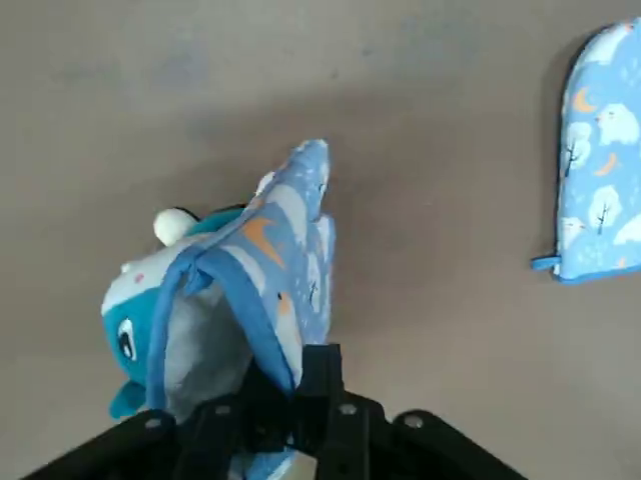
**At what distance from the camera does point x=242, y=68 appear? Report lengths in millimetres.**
325 mm.

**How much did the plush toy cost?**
The photo can't tell.

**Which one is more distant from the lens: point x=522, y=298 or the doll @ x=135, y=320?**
Point x=522, y=298.

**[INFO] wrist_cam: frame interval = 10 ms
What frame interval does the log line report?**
10 ms

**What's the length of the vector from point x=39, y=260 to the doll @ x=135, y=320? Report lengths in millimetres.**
222 mm.

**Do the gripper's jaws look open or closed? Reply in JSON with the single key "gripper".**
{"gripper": "closed"}

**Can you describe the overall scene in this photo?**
A black gripper at the bottom of the view is holding a blue patterned oven mitt, which is bunched up beside a teal and white plush toy. A second mitt with the same pattern of polar bears, trees and moons lies at the right. Both are seen over a plain greyish-brown surface.

